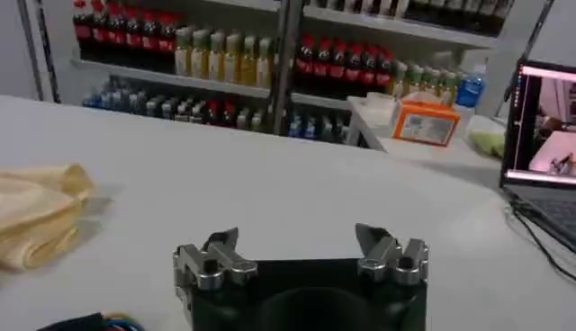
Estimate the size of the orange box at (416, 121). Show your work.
Real size ≈ 15.5 cm
Edge pixels: (394, 117), (455, 128)
Size in pixels = √((455 − 394)² + (128 − 117)²) = 62 px
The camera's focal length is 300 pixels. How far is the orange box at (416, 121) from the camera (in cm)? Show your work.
Depth = focal length × real size ÷ size in pixels = 300 × 15.5 ÷ 62 = 75.0 cm
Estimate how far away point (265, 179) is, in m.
0.481
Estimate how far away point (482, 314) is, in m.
0.303
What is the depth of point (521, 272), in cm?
37.1
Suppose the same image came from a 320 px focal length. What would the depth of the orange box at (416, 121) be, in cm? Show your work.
Depth = focal length × real size ÷ size in pixels = 320 × 15.5 ÷ 62 = 80.0 cm
